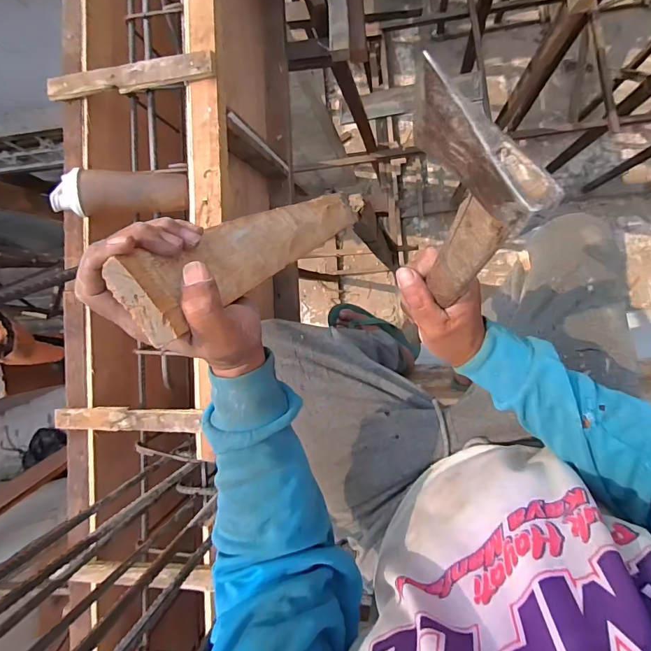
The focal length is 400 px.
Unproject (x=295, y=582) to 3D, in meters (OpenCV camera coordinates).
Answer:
(-0.024, 0.211, 0.369)

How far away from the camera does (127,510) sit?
0.631m

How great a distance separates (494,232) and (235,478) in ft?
0.924

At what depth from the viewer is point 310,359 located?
61.4 centimetres

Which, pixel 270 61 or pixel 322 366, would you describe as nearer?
pixel 322 366

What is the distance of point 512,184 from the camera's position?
0.175m

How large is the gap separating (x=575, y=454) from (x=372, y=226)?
81.2cm

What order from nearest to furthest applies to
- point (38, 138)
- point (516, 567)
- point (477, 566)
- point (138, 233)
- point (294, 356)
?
point (138, 233) → point (516, 567) → point (477, 566) → point (294, 356) → point (38, 138)

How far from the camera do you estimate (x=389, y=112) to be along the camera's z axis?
1.997 meters

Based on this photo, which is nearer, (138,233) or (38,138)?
(138,233)

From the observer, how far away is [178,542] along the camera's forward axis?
1.729ft

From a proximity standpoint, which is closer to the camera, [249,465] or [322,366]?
[249,465]

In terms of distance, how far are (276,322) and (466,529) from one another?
0.401 meters

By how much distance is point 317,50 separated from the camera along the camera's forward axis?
1095 mm

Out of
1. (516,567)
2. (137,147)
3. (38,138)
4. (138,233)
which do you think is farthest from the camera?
(38,138)

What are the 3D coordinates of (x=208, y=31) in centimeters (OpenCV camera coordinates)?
(-20.6, -52.1, 64.5)

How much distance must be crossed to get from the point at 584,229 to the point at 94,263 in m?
0.593

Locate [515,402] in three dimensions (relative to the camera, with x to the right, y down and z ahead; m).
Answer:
(0.173, 0.066, 0.367)

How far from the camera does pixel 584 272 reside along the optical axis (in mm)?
518

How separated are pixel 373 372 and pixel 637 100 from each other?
6.660 ft

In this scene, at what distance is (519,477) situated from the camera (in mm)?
373

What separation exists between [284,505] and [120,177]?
63.7cm

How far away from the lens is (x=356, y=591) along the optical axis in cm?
40.5
